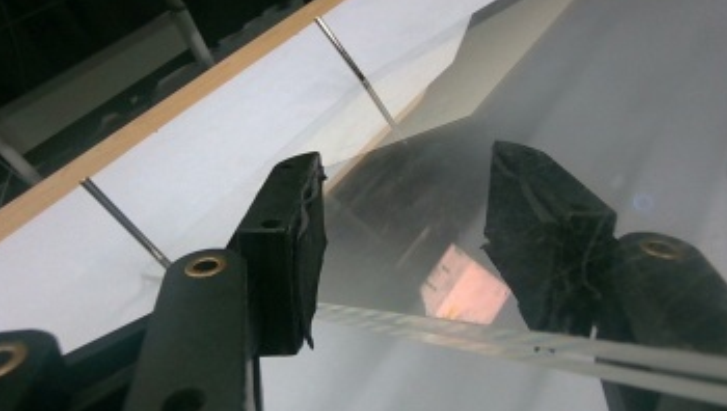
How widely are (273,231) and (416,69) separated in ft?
1.151

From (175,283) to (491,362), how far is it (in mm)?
160

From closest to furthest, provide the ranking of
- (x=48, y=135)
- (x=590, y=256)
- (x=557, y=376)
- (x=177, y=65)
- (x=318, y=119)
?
(x=590, y=256) < (x=557, y=376) < (x=318, y=119) < (x=48, y=135) < (x=177, y=65)

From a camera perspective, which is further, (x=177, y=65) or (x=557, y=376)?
(x=177, y=65)

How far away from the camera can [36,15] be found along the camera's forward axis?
1488 millimetres

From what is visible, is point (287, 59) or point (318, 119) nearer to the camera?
point (318, 119)

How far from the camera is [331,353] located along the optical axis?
0.219 m

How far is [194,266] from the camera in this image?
7.9 cm

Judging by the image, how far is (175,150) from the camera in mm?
403

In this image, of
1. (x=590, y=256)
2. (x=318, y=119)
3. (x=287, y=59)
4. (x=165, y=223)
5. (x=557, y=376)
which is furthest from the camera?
(x=287, y=59)

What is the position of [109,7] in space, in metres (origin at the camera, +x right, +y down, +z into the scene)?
(-0.883, -0.690, 1.602)

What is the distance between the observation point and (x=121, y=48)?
166.5 cm

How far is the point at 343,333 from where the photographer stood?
0.226m

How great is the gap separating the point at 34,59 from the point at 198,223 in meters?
1.614

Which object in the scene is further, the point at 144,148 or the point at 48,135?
the point at 48,135

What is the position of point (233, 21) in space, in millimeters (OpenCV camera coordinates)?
(-685, -973, 2420)

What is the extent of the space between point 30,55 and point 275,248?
1.850 meters

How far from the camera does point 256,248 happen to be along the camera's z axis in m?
0.083

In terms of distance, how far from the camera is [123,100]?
179.9 centimetres

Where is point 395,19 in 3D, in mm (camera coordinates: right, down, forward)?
(36, -204, 496)

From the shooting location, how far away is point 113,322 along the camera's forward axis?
27.1cm

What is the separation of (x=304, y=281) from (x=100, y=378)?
3.7 centimetres

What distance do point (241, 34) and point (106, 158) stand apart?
7.267ft
